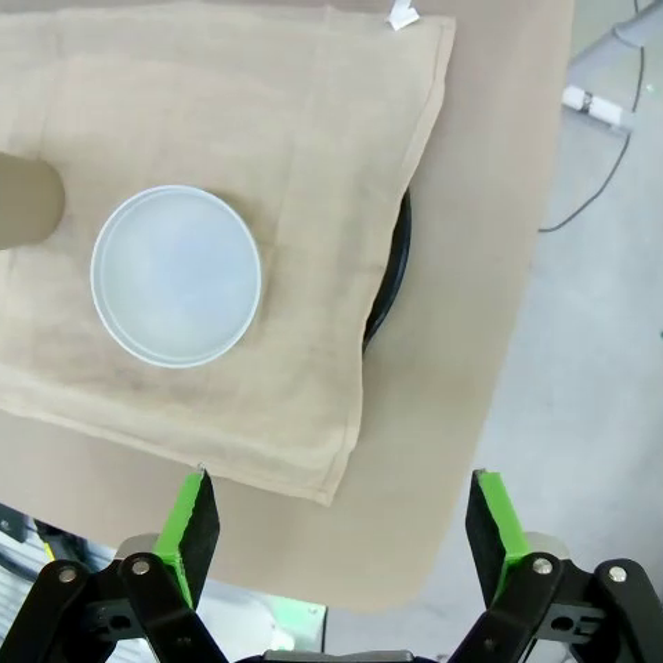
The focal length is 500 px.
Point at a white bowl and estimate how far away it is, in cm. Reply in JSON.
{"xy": [178, 276], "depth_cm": 32.8}
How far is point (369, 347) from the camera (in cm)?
35.7
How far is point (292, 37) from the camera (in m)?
0.306
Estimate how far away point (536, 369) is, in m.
1.276
